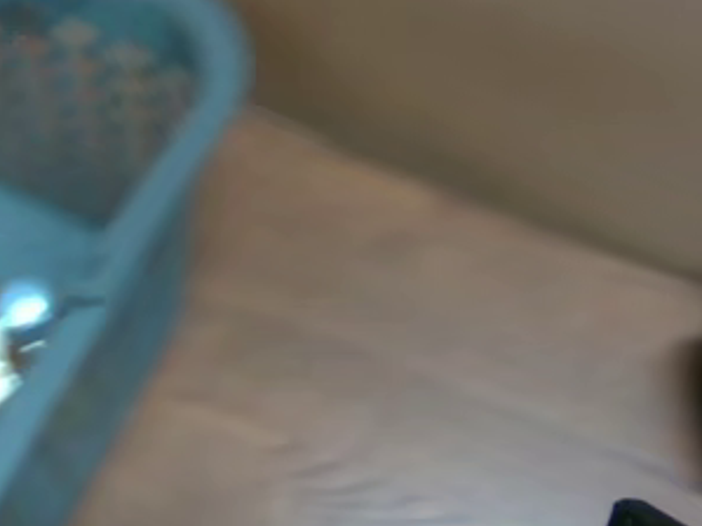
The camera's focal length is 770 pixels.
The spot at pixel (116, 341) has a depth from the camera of 37.8 centimeters.
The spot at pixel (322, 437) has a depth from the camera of 56.1 centimeters.
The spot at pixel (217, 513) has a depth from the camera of 52.4 centimeters.
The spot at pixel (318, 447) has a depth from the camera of 55.6 centimeters.
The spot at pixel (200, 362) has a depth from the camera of 57.5 centimeters.
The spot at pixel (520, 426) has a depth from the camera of 58.6 centimeters.
